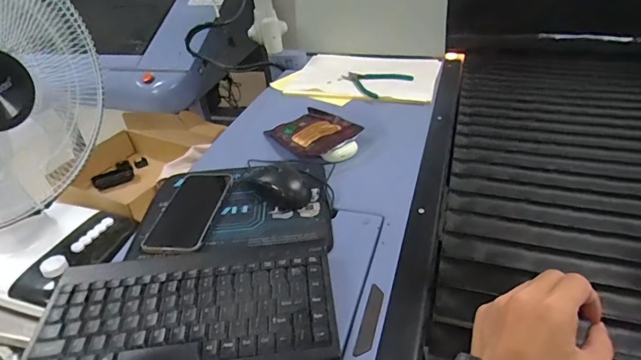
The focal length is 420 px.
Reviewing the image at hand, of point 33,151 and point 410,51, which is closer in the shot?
point 33,151

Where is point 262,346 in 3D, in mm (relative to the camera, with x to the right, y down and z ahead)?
(-53, 153, 382)

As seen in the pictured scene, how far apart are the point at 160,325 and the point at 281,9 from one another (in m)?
0.891

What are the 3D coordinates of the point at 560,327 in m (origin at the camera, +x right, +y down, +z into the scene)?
(0.173, 0.107, 0.301)

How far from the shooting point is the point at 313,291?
1.389 ft

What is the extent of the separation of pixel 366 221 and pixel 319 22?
2.205ft

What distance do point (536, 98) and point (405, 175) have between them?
15.34 inches

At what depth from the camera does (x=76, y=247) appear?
85.0 cm

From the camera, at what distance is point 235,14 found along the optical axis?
5.550 ft

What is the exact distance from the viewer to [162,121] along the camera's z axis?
4.518ft

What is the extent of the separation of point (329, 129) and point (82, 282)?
1.460 feet

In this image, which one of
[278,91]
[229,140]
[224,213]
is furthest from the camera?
[278,91]

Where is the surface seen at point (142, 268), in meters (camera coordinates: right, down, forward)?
(-0.196, 0.098, 0.460)

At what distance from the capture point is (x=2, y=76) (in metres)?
0.659

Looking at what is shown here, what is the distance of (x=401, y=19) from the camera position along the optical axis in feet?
3.139

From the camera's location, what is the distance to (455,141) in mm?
697

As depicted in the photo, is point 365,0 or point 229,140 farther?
point 365,0

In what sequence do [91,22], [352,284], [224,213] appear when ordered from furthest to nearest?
1. [91,22]
2. [224,213]
3. [352,284]

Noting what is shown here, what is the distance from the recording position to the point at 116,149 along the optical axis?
48.01 inches

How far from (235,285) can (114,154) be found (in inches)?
37.40

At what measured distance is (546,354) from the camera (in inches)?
11.64

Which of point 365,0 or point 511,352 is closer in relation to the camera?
point 511,352

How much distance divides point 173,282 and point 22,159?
582mm
